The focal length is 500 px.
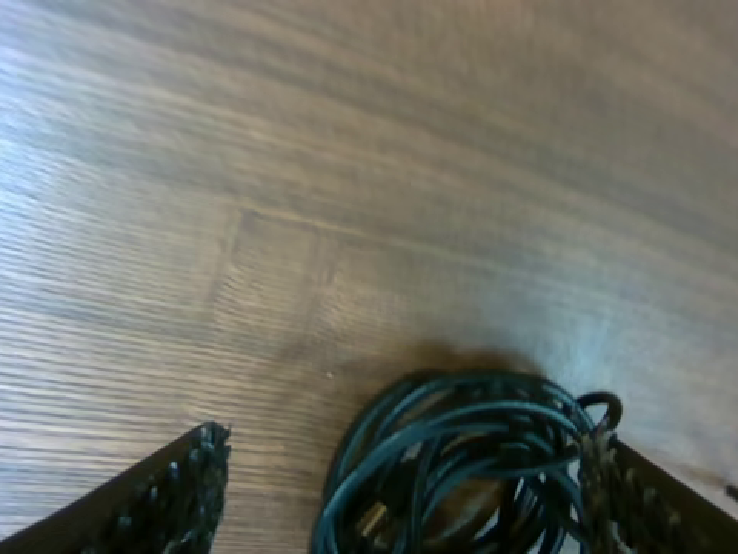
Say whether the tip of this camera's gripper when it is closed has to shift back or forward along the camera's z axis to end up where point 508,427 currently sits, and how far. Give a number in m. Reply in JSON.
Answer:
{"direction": "forward", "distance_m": 0.088}

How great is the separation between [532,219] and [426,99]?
70 mm

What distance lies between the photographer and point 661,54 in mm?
226

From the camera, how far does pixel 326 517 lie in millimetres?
167

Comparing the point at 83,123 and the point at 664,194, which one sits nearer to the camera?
the point at 83,123

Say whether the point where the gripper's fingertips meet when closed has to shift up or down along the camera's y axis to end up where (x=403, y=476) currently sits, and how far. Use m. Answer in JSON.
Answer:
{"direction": "down", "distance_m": 0.039}

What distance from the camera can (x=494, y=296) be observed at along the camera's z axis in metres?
0.215

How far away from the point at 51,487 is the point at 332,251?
125mm

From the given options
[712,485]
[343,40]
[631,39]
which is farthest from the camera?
[712,485]

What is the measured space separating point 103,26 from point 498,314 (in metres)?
0.179

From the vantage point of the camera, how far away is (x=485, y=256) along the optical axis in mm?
212

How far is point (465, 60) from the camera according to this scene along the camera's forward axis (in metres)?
0.201

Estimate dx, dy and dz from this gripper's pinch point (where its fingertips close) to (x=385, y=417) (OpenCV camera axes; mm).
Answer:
(-1, 20, 96)

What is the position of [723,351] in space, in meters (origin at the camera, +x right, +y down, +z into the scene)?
(0.195, 0.041, 0.256)

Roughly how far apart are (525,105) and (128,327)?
0.178 meters

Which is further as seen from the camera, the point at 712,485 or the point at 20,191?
the point at 712,485

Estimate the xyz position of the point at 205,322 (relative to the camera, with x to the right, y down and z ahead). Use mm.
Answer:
(-58, 16, 185)

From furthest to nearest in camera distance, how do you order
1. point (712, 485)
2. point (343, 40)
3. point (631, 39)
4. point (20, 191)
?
point (712, 485) → point (631, 39) → point (343, 40) → point (20, 191)

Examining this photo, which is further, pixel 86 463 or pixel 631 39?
pixel 631 39

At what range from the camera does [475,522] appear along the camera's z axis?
0.219 m

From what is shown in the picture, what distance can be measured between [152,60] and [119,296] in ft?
0.262

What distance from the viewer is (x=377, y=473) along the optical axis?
7.08 inches

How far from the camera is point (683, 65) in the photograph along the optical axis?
0.230 meters

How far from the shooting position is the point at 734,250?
25.1 cm

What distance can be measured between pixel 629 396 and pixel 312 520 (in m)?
0.164

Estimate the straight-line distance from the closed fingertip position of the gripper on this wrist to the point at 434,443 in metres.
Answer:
0.090

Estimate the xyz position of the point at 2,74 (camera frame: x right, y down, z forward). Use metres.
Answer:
(-0.112, -0.062, 0.162)
